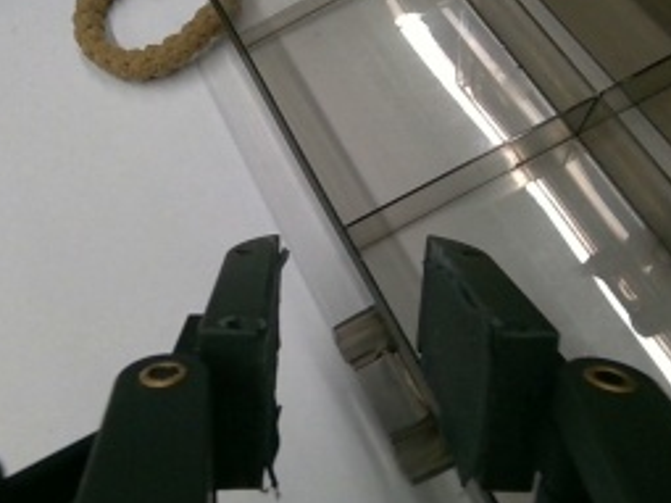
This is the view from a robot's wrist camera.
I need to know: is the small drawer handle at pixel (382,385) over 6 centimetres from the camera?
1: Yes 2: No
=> 1
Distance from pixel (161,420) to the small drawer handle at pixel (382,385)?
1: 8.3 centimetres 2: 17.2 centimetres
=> 1
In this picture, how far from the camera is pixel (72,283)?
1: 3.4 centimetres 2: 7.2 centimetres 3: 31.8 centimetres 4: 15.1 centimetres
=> 4
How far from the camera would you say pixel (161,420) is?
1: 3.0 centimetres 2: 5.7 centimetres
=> 2
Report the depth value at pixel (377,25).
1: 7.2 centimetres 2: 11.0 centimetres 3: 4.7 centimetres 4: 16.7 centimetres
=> 4
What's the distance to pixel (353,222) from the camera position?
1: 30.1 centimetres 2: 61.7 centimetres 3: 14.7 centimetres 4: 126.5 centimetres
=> 3
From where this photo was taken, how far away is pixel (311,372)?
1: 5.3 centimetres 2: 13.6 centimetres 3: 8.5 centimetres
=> 2
